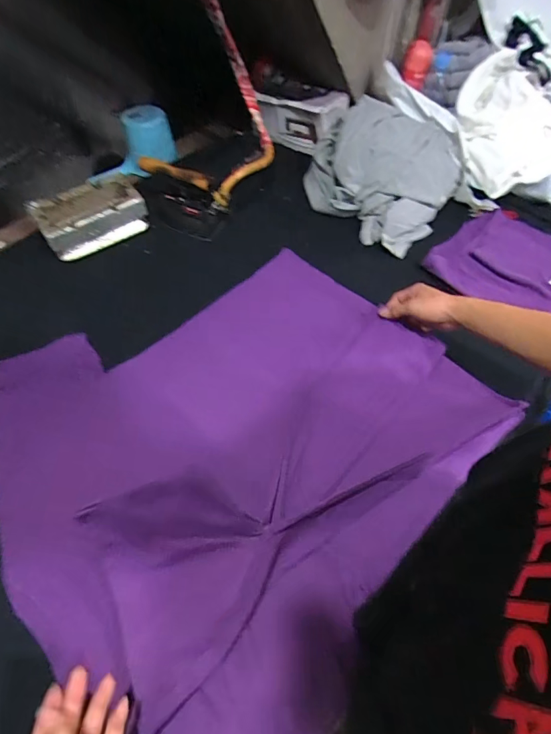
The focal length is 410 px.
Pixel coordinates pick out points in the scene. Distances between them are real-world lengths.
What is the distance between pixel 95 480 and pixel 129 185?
65.5cm

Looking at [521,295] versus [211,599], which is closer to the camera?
[211,599]

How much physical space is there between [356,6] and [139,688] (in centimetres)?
104.9

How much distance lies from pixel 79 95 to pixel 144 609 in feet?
4.49

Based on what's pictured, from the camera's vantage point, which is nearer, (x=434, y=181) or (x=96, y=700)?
(x=96, y=700)

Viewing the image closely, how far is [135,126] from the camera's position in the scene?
102.3cm

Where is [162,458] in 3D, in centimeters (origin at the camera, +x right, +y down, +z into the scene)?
(-17.1, 14.0, 63.0)

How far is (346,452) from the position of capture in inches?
25.33

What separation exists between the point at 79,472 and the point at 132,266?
1.640 feet

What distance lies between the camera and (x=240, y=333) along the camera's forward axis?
0.74m

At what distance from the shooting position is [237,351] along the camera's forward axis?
0.72m

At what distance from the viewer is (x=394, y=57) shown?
0.94 meters

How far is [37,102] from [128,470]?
1.11 m

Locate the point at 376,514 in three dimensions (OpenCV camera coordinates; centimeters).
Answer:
(14.7, 21.5, 60.4)

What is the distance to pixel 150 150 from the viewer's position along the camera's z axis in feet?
3.60

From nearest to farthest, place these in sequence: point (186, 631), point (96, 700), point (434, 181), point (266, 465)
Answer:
point (96, 700), point (186, 631), point (266, 465), point (434, 181)

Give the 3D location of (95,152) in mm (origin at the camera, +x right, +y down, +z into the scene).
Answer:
(-572, -683, 1323)

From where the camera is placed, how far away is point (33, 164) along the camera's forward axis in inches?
47.04

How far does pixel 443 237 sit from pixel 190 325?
2.024ft

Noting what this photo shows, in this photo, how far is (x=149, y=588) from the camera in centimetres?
51.6

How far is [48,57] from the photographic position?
3.654 feet

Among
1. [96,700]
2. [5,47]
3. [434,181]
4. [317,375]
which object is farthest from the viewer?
[5,47]
